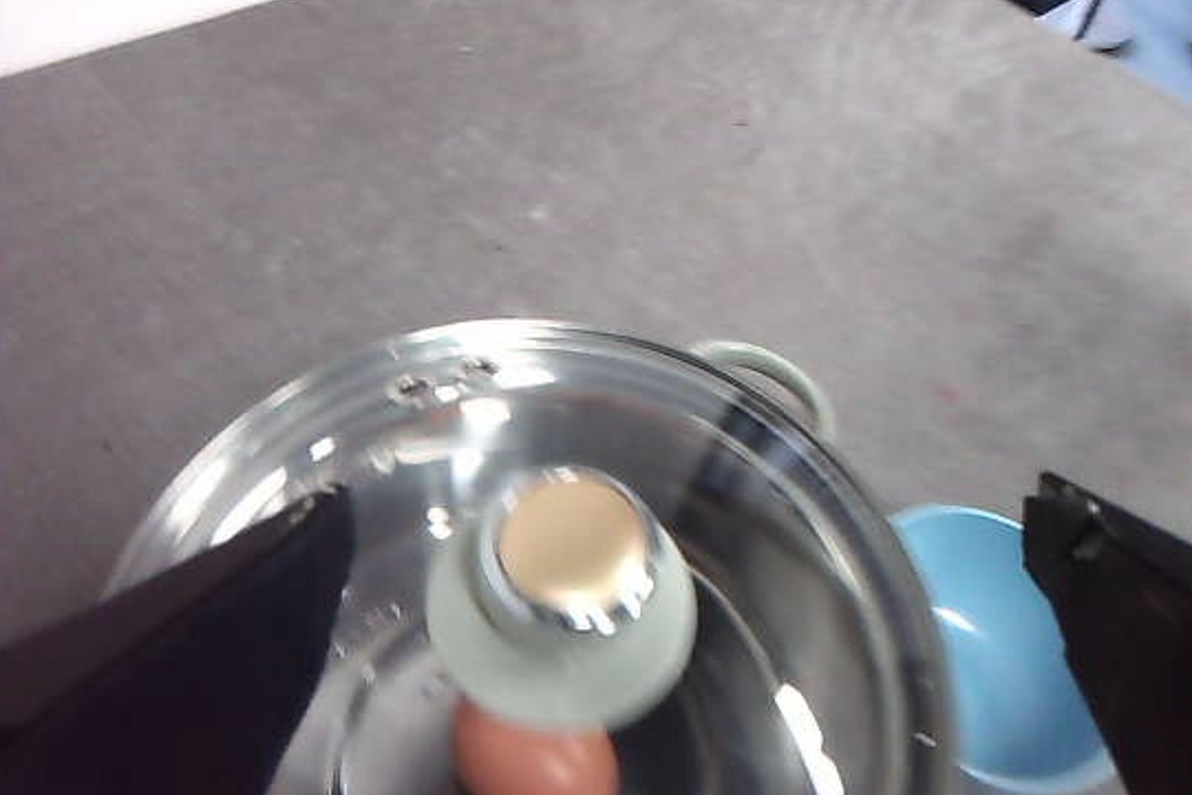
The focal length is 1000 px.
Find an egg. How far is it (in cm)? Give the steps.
Position in the image: (541, 780)
Edge pixels: (456, 759), (616, 793)
Apparent size = √((616 − 456)² + (793 − 759)²) = 164 px
Real size ≈ 5.4 cm
Depth = focal length × real size ÷ apparent size = 1000 × 5.4 ÷ 164 = 32.9 cm
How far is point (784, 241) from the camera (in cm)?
64.5
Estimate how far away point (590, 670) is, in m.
0.26
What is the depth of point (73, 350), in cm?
49.1
